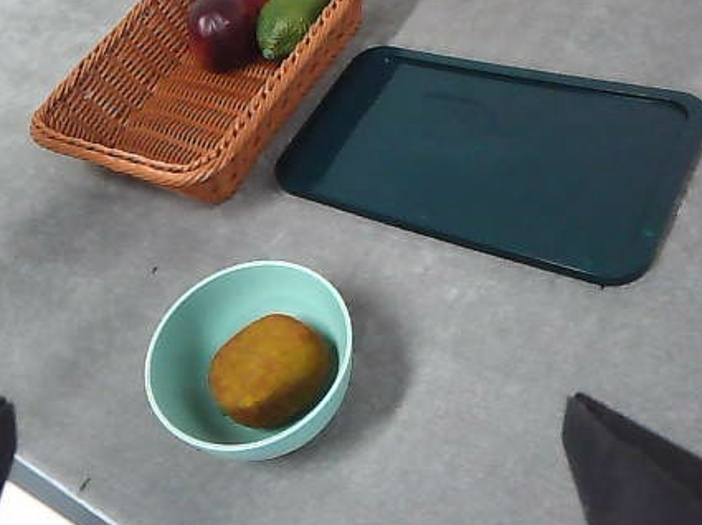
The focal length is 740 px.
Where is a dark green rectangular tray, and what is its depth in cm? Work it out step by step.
Location: (494, 157)
Endpoints: (324, 98), (679, 200)
Span in the image = √((679 − 324)² + (200 − 98)²) = 369 px
Actual span ≈ 26.9 cm
Distance from the camera = focal length × actual span / span in the image = 740 × 26.9 / 369 = 53.9 cm
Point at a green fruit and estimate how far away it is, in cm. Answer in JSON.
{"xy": [293, 15], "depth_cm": 59.1}
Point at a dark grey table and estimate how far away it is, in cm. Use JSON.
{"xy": [540, 342], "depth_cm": 42.8}
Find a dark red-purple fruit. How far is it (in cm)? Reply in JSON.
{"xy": [222, 25], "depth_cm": 60.4}
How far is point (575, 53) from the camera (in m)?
0.56
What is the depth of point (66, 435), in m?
0.47
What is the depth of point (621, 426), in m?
0.11
